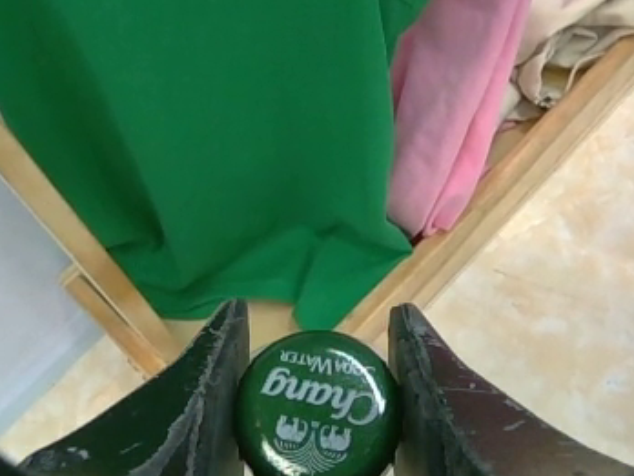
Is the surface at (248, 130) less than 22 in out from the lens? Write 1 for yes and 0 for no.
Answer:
1
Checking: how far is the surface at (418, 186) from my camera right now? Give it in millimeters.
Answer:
Somewhere near 466 mm.
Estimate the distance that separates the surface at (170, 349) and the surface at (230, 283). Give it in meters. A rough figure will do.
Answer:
Just about 0.08 m.
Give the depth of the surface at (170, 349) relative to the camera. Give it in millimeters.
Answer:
The depth is 503 mm.
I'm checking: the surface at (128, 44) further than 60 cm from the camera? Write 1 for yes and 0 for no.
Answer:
0
